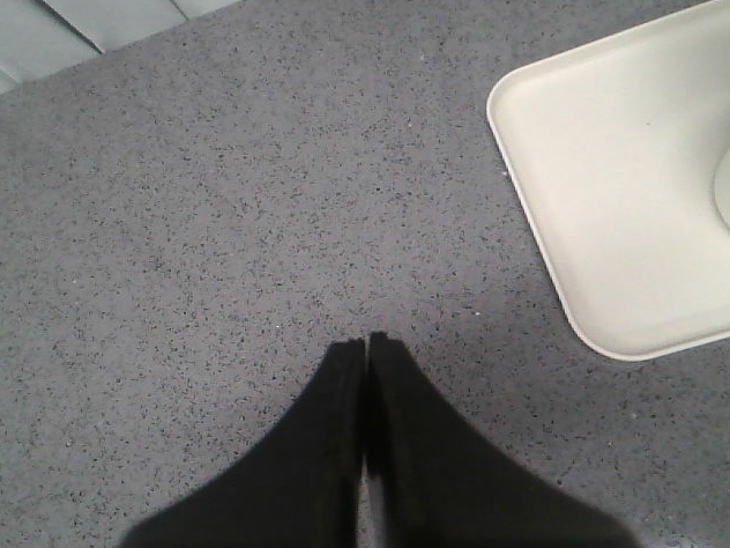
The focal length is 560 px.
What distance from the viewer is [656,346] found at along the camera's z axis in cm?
33.9

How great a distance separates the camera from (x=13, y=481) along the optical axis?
413 millimetres

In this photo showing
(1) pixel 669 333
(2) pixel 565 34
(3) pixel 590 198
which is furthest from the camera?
(2) pixel 565 34

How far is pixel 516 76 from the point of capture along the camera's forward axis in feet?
1.35

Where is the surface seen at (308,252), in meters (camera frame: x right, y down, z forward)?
(-0.041, -0.016, 0.417)

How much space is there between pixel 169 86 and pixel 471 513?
0.52 metres

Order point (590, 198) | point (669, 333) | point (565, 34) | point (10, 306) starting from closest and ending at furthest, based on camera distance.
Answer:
point (669, 333)
point (590, 198)
point (565, 34)
point (10, 306)

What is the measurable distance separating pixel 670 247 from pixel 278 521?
0.36m

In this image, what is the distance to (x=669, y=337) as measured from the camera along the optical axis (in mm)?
339

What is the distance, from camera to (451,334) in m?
0.37

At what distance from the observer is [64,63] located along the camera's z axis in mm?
537

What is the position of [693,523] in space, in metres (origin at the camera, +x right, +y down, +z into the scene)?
(0.175, 0.132, 0.309)

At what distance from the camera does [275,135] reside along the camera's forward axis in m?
0.46

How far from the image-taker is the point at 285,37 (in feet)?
1.61

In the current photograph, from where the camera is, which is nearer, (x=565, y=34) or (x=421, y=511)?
(x=421, y=511)

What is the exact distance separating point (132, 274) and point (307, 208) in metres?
0.15

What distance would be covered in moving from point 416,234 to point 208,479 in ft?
0.70

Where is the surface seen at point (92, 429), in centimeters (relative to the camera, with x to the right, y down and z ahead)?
(-19.3, 11.0, 41.2)

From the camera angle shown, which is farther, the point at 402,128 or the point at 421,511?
the point at 402,128

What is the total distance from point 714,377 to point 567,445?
0.300 ft

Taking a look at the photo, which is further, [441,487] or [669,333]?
[669,333]

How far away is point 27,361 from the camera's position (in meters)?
0.44

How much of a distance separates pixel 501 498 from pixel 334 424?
2.7 cm
